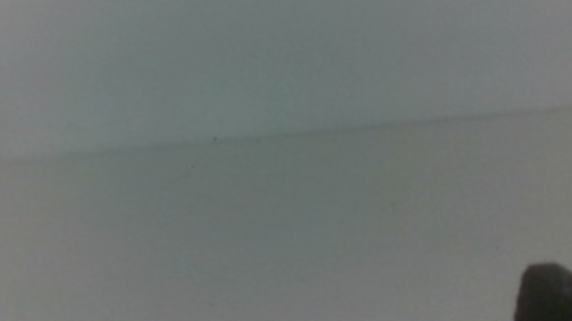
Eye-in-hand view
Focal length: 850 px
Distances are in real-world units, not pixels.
> How far apart, point to point, are the point at (x=540, y=17) and the point at (x=210, y=97)?
It comes to 9.9 inches.
> how far away is the point at (x=6, y=68) from the camera in this shot
It's about 25.0 inches away.
> What is the distance between the camera and the point at (x=155, y=140)?
Approximately 26.4 inches.
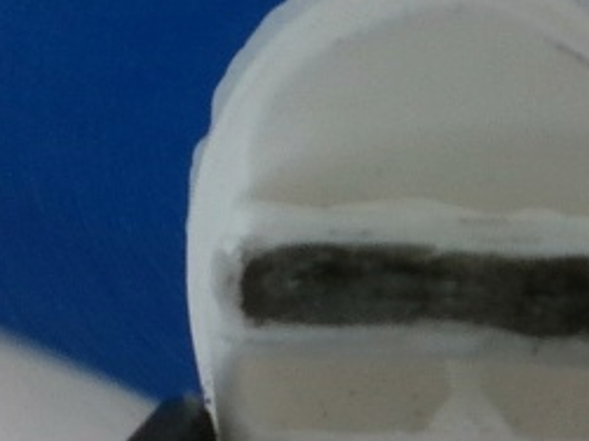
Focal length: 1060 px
> How far apart, point to point, are the mat at (x=66, y=165) and the shoe at (x=428, y=259)?
It comes to 4.5 inches.
> how far away is the mat at (x=66, y=165) from the camera in this shot
It's about 7.9 inches away.
> What is the distance between the camera and the point at (x=247, y=245)?
Approximately 4.0 inches.
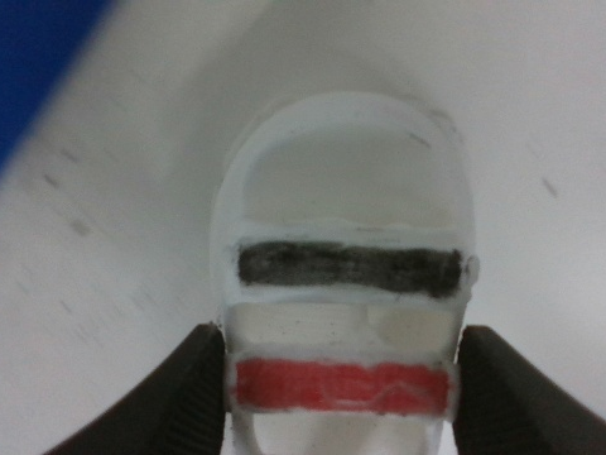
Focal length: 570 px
> How far apart, point to point, are the shoe at (x=342, y=273) and the point at (x=245, y=359)?
It comes to 0.9 inches.
> how far away is the shoe at (x=342, y=273) from the camera in this shot
It's about 4.0 inches away.
> What is the distance between the camera and the point at (x=217, y=195)?
Approximately 5.5 inches.
